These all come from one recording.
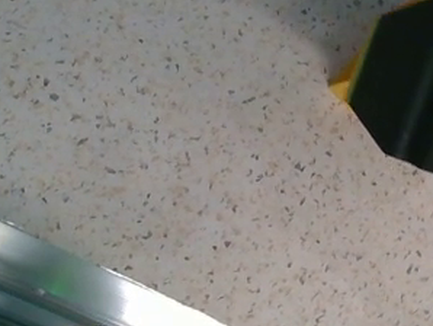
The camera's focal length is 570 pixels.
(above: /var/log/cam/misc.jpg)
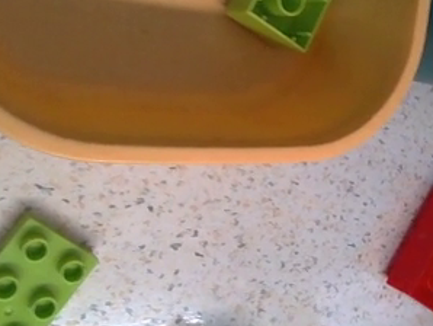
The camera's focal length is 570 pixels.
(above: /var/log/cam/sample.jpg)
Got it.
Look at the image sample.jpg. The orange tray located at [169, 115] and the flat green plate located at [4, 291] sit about 8.5 cm from each other.
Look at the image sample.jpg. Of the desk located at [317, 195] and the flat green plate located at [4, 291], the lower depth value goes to the flat green plate.
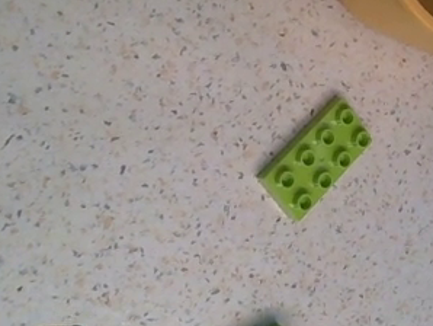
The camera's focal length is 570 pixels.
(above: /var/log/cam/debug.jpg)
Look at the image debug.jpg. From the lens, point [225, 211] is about 28.6 cm away.
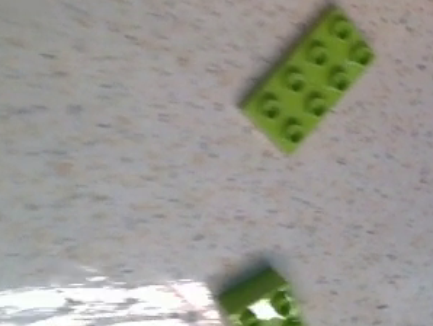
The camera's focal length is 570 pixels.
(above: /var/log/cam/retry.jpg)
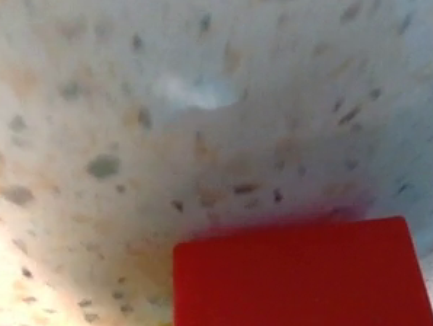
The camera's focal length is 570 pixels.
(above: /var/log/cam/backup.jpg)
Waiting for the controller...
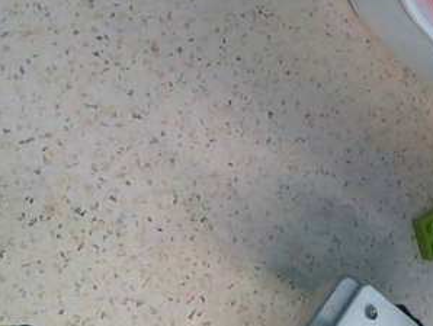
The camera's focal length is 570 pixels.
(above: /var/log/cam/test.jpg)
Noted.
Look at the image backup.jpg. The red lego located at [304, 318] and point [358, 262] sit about 1.0 cm from each other.
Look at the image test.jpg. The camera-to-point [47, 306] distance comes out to 29.3 cm.
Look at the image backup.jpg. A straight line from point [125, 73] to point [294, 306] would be 3.3 cm long.
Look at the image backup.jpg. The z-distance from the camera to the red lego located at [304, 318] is 6.5 cm.
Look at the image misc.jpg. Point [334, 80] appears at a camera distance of 28.9 cm.
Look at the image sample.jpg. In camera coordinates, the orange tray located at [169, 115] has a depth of 21.5 cm.
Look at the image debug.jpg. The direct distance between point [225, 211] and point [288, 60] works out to 8.4 cm.
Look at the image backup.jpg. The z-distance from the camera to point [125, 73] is 5.8 cm.
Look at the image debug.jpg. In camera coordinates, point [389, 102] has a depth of 32.1 cm.
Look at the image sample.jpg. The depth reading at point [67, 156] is 15.7 cm.
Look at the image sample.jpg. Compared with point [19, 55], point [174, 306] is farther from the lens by 4.9 cm.
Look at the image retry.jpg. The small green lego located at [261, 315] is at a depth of 25.4 cm.
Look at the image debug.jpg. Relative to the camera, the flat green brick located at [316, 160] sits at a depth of 28.9 cm.
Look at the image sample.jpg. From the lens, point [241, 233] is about 26.2 cm away.
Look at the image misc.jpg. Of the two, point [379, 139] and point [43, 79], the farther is point [43, 79].
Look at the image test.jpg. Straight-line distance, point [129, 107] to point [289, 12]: 11.6 cm.
